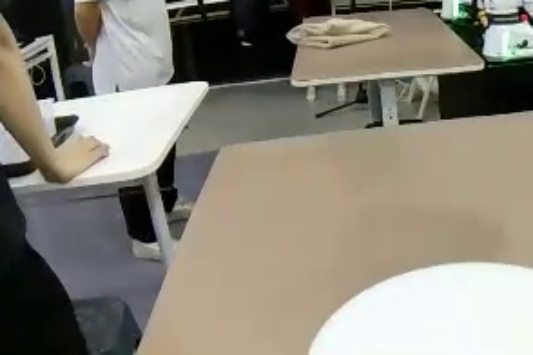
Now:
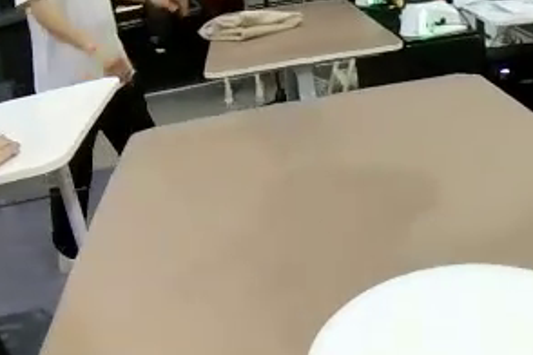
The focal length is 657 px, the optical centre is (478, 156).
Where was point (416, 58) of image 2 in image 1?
[496, 77]
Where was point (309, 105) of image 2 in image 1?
[388, 133]
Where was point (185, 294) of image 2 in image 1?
[267, 320]
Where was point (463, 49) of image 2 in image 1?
out of view
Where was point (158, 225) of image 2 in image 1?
[243, 248]
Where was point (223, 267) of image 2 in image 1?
[303, 297]
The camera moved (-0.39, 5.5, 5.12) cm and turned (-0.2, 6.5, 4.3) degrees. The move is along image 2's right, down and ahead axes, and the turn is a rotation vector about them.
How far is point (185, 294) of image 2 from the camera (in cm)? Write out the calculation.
Match in image 1: (267, 320)
Lens distortion: too large to triangulate
Estimated depth ≈ 53.2 cm
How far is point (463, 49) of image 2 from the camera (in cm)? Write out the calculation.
Match in image 1: out of view, so can't triangulate
Estimated depth ≈ 205.1 cm
